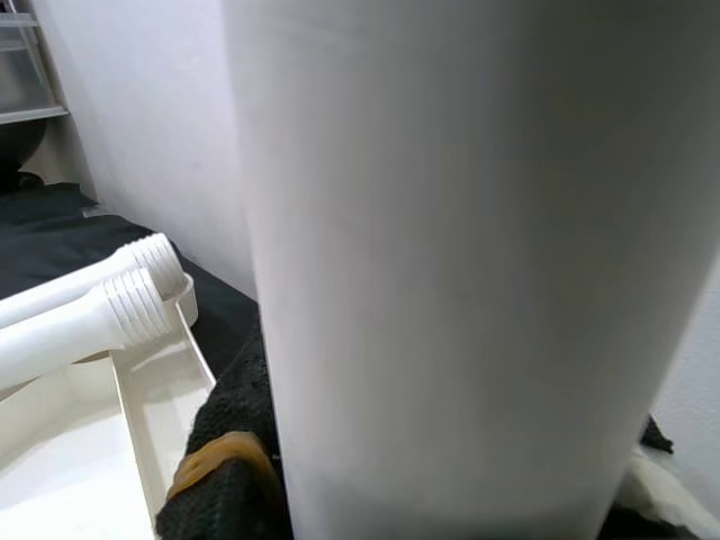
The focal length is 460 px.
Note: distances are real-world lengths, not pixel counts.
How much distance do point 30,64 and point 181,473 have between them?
89.4cm

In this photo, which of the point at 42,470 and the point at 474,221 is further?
the point at 42,470

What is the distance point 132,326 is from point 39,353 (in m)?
0.05

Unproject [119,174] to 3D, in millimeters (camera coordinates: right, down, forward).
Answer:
(-374, -140, 709)

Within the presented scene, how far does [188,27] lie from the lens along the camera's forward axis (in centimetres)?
41.5

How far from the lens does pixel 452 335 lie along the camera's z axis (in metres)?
0.05

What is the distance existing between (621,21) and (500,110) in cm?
1.1

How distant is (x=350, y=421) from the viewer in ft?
0.19

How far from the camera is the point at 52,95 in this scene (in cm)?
75.0

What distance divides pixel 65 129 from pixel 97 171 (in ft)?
0.35

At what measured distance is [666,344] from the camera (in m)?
0.06

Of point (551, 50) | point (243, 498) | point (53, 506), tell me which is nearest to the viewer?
point (551, 50)

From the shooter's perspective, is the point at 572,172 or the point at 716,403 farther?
the point at 716,403

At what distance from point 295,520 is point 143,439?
8.71 inches

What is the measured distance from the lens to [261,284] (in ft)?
0.20

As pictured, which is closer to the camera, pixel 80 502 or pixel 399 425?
pixel 399 425

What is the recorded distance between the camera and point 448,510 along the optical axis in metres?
0.06

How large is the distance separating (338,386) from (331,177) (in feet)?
0.09

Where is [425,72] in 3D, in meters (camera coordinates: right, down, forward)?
(0.006, -0.017, 0.039)

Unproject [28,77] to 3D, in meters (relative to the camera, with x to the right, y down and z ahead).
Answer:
(-0.527, -0.299, 0.726)

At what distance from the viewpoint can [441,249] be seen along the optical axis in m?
0.04

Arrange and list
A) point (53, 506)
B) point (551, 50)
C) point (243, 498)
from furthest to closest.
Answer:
point (53, 506)
point (243, 498)
point (551, 50)

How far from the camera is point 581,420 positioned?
5.6cm
